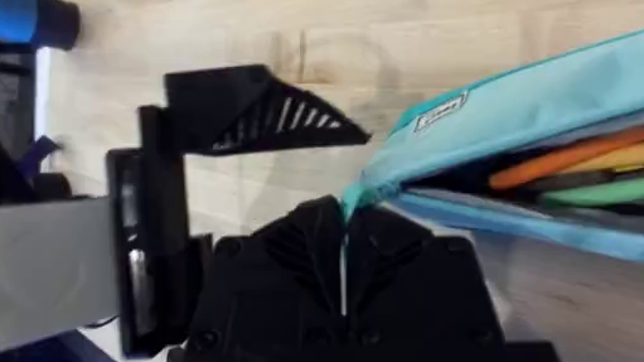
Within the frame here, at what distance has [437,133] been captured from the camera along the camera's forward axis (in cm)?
23.1

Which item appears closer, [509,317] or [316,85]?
[509,317]

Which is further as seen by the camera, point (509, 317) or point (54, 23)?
point (54, 23)

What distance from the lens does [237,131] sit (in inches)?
9.14

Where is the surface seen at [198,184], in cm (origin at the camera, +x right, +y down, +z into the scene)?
(-13.0, 0.4, 49.4)

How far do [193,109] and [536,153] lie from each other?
17.3cm

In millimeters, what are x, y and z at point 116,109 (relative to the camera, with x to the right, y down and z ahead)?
(-270, -95, 617)

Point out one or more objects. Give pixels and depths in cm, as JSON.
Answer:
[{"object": "bag", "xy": [586, 76], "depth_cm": 18.0}, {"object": "pens", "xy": [613, 172], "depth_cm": 21.4}]

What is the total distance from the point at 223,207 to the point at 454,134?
29.6cm

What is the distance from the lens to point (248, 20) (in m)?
0.45

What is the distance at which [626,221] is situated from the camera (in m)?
0.20

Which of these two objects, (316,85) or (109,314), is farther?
(316,85)

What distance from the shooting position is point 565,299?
25.8cm

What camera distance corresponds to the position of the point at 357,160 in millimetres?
358

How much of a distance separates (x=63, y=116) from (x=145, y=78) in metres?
0.25

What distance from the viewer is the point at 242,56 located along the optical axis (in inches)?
17.73

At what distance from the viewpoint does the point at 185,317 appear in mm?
227

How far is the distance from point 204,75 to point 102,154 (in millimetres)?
480
